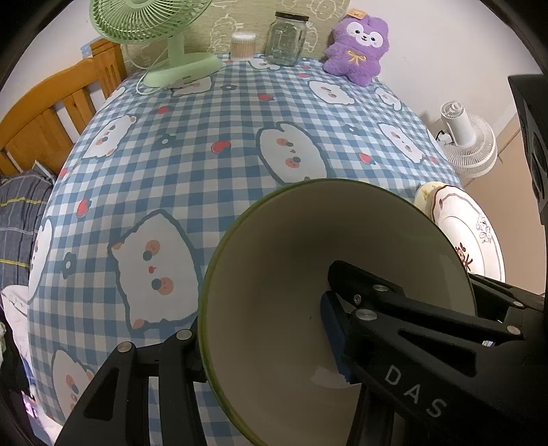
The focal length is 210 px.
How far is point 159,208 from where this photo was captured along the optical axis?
0.581 ft

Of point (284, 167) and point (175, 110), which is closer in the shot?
point (284, 167)

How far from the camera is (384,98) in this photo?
1.171ft

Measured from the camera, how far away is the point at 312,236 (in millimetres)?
110

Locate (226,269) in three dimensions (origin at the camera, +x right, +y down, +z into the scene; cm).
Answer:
(-1.8, 1.1, 7.5)

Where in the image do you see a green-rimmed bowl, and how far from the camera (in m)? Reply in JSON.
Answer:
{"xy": [274, 274], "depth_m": 0.105}

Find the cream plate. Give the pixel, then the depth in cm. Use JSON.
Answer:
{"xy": [423, 197], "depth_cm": 18.2}

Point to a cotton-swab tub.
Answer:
[243, 46]

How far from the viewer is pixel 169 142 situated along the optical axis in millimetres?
214

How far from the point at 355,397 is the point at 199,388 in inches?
4.39

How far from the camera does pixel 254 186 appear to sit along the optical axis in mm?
201

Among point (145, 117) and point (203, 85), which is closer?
point (145, 117)

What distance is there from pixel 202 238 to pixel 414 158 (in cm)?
34.1

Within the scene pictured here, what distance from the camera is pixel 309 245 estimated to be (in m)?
0.113

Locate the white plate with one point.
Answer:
(472, 233)

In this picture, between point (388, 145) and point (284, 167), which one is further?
point (388, 145)

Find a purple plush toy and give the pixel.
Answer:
(358, 47)

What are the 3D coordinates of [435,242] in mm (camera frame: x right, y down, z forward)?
(87, 2, 91)

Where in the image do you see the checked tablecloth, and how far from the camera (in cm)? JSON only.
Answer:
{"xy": [205, 154], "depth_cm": 21.1}

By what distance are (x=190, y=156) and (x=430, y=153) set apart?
0.414 metres

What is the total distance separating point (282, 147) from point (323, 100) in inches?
6.63

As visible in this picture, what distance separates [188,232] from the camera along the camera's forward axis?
0.173 meters

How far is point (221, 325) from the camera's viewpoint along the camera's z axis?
0.070 metres
